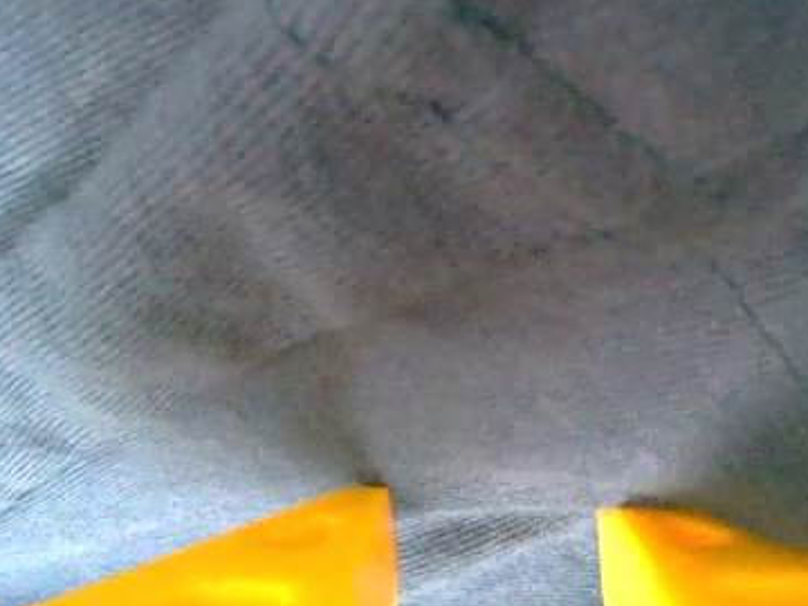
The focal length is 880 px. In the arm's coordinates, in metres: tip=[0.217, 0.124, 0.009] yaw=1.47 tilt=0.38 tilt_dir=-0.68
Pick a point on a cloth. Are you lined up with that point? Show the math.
Cloth: at (533, 93)
Going straight down, the gripper lands at: (499, 530)
Gap right in the image ≈ 0.002 m
Gap up in the image ≈ 0.053 m
Image right, in the arm's axes = (cos(yaw), sin(yaw)) = (cos(1.47), sin(1.47)) = (0.101, 0.995)
Image up, in the arm's axes = (-sin(yaw), cos(yaw)) = (-0.995, 0.101)
Move = gap right × image right + gap up × image up = 0.002 × (0.101, 0.995) + 0.053 × (-0.995, 0.101) = (-0.053, 0.007) m
Target = tip + move = (0.217, 0.124) + (-0.053, 0.007) = (0.164, 0.131) m
Distance to move = √((-0.053)² + 0.007²) = 0.053 m
Lined up (within 0.02 m)? 0.053 ≥ 0.02, so no
